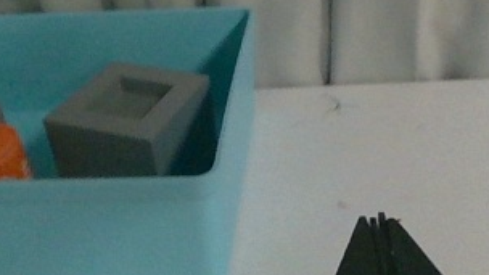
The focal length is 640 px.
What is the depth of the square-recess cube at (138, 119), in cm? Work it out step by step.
Physical size ≈ 11.2 cm
Opposite edges: (45, 119), (201, 119)
Apparent size = 201 - 45 = 156 px
Depth = focal length × physical size / apparent size = 640 × 11.2 / 156 = 45.9 cm
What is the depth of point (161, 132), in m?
0.446
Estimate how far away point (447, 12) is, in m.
0.614
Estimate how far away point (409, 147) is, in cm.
55.8
